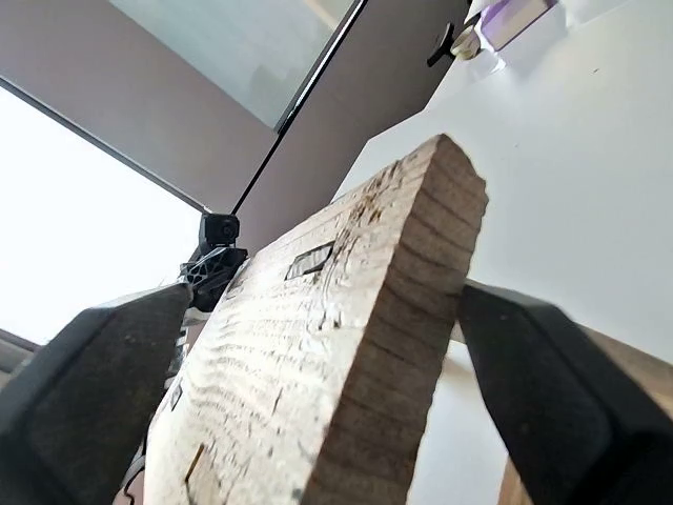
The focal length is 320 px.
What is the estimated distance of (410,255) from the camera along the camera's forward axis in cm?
7.7

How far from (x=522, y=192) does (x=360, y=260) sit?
375mm

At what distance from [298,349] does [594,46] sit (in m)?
0.56

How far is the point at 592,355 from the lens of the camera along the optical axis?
0.06 m

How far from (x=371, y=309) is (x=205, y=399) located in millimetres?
100

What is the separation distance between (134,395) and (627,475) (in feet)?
0.31

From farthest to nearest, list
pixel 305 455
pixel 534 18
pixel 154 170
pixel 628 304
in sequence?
pixel 154 170
pixel 534 18
pixel 628 304
pixel 305 455

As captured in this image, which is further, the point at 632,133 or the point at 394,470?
the point at 632,133

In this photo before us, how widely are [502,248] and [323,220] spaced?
0.29 metres

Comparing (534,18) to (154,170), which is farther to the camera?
(154,170)

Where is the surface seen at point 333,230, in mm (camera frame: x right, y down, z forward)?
(0, -15, 119)

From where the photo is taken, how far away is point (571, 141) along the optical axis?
1.167ft

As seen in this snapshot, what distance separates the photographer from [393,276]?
0.245 feet

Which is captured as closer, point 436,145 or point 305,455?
point 305,455

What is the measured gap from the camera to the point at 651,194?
25.6 centimetres

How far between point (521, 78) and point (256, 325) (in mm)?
600

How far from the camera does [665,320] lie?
8.21 inches

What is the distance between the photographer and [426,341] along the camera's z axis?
77 millimetres

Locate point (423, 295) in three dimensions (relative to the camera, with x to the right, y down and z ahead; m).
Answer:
(0.022, 0.006, 0.078)

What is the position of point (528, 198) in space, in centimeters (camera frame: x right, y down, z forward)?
(22.4, -8.4, 36.6)

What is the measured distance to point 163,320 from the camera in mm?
87

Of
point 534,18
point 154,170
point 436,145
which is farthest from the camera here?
point 154,170

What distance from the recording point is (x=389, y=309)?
0.07 m
